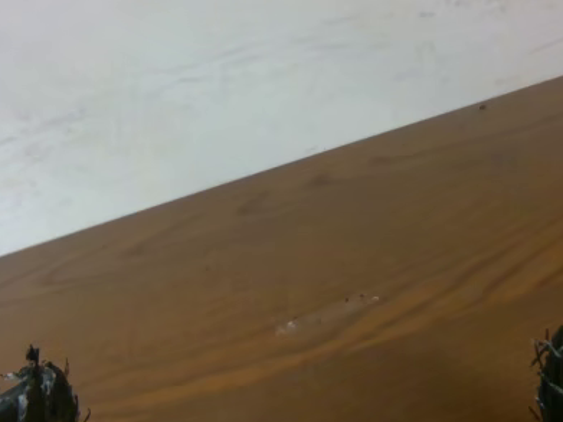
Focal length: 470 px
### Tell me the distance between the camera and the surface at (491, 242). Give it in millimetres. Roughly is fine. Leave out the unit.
371

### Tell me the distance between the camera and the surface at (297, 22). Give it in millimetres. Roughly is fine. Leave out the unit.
546

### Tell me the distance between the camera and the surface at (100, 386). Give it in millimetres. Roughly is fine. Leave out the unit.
353

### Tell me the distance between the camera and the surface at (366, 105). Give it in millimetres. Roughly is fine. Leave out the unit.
599

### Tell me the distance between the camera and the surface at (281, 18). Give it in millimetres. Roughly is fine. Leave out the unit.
541

